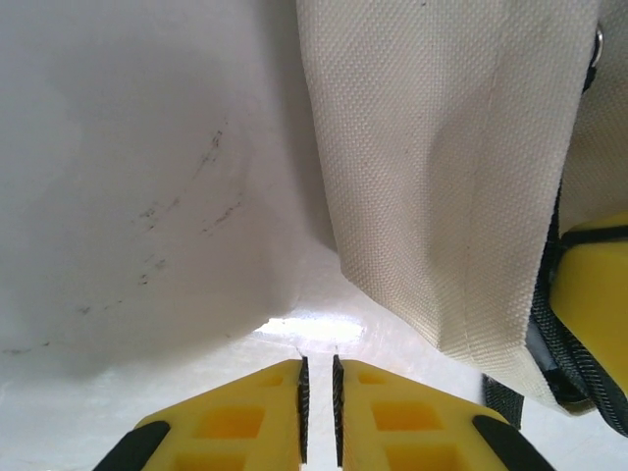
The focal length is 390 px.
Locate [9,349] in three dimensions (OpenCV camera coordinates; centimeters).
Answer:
(-6.5, 2.5, 8.2)

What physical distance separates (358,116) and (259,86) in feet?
0.078

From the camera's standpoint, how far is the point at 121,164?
7.9cm

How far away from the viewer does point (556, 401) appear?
0.096m

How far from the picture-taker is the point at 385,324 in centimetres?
11.9

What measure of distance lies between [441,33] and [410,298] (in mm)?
58

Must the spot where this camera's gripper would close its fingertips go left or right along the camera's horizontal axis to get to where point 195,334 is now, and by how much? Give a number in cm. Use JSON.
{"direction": "left", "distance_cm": 3.2}

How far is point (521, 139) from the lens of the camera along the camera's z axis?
2.82 inches

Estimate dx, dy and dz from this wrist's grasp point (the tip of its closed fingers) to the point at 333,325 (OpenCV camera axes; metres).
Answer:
(0.004, -0.008, 0.018)

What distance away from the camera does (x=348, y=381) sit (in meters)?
0.077

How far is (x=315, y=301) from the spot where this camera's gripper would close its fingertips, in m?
0.021

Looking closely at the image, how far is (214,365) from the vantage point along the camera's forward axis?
101 millimetres

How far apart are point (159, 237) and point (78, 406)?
4.6cm

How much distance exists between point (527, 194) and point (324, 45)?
0.048m

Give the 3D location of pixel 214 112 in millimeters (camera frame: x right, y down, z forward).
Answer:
(-22, -26, 83)

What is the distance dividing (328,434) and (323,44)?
0.113 meters

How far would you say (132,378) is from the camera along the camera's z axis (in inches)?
3.69

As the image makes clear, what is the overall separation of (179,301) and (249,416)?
0.035 meters

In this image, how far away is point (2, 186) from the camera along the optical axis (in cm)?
7.3

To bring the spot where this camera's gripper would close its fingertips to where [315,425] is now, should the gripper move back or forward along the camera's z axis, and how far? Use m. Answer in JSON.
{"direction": "forward", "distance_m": 0.028}

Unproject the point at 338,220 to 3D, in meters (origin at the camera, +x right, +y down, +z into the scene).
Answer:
(0.005, -0.003, 0.088)

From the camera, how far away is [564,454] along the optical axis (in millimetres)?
188
